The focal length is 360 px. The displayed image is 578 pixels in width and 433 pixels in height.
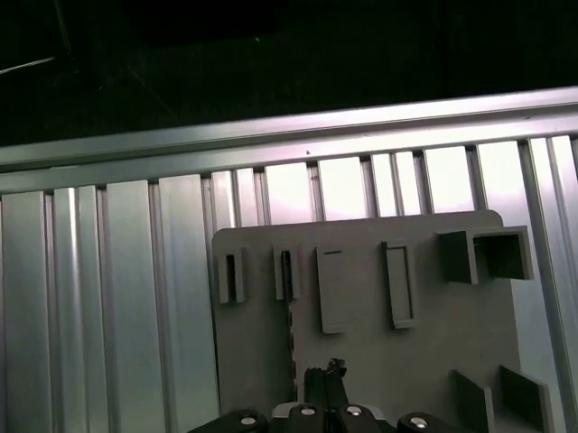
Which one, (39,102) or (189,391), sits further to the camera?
(39,102)

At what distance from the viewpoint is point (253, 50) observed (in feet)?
3.516

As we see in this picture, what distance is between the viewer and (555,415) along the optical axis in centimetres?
24.9

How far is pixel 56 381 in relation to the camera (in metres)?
0.250

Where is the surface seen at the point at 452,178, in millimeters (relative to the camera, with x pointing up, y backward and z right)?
(31, -263, 121)

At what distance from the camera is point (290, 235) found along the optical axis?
25.2 centimetres

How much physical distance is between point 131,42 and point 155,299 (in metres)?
1.091

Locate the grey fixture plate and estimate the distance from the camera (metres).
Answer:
(433, 343), 0.247 metres

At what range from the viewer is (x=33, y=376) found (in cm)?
25.0

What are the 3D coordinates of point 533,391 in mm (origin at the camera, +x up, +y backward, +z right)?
(-104, -214, 148)

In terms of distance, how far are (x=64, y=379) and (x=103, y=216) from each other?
11.9 centimetres

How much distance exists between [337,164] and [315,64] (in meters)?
0.903

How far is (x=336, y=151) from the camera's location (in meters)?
0.264

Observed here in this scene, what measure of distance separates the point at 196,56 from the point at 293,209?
39.01 inches

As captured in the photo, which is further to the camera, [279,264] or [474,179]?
[474,179]

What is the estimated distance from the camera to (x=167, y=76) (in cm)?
106.9

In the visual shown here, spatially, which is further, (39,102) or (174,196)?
(39,102)

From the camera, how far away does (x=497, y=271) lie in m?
0.242
